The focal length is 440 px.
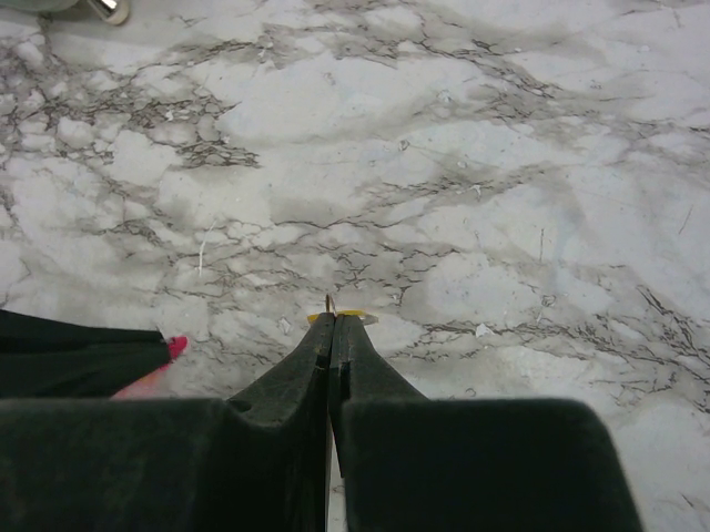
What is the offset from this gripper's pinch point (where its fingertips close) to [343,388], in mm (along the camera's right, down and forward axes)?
(4, 5, -65)

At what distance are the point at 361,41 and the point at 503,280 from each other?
20.4cm

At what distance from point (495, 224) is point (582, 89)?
0.11 meters

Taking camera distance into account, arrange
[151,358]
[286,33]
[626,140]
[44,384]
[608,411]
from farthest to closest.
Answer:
1. [286,33]
2. [626,140]
3. [608,411]
4. [151,358]
5. [44,384]

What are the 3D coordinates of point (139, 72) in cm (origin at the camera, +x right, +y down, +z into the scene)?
(-17.7, -15.9, 35.1)

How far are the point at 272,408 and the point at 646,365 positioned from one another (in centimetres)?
24.6

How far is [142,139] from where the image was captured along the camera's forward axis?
13.19 inches

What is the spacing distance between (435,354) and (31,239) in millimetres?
313

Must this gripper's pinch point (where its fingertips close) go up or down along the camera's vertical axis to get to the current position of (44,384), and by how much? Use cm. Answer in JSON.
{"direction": "down", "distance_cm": 2.5}

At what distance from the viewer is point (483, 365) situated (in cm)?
25.6

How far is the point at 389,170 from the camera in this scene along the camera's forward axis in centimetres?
29.4

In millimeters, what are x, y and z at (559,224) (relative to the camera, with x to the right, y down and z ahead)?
(125, -27, 268)

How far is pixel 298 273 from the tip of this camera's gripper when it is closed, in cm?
14.4

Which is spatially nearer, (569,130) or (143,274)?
(569,130)

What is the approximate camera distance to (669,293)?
248 millimetres

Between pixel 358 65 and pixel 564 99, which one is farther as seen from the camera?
pixel 358 65

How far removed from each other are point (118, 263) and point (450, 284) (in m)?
0.23

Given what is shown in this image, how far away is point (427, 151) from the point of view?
29.3cm

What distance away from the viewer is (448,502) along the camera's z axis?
0.03 m

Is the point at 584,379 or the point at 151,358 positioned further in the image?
the point at 584,379

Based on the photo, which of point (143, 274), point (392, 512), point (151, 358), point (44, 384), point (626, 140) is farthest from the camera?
point (143, 274)

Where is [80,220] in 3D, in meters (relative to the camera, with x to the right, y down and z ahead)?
(-0.209, -0.036, 0.327)

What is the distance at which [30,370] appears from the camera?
161mm

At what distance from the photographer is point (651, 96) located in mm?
276

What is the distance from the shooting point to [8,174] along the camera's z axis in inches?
13.76

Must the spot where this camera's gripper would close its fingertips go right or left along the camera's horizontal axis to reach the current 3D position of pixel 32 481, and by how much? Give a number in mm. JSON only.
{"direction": "left", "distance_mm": 16}

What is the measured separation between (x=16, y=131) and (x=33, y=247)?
10.9 cm
